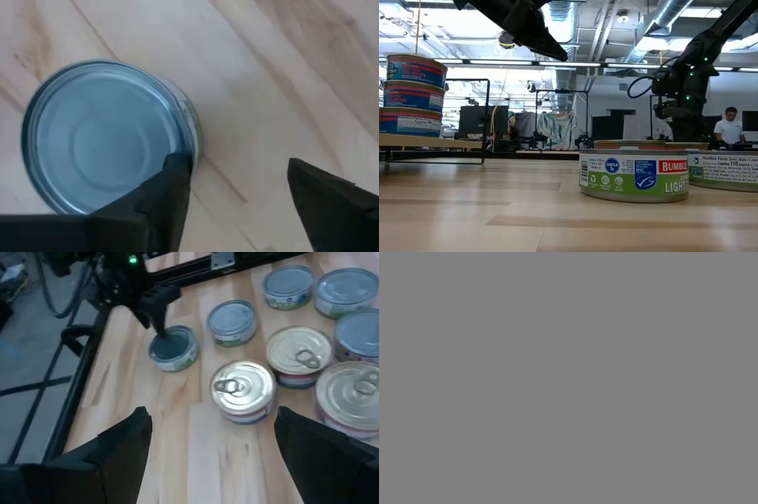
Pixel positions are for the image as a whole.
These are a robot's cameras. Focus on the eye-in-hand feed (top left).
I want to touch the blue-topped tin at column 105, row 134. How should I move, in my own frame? Left by 6.4 centimeters, up by 1.6 centimeters, forward by 0.4 centimeters
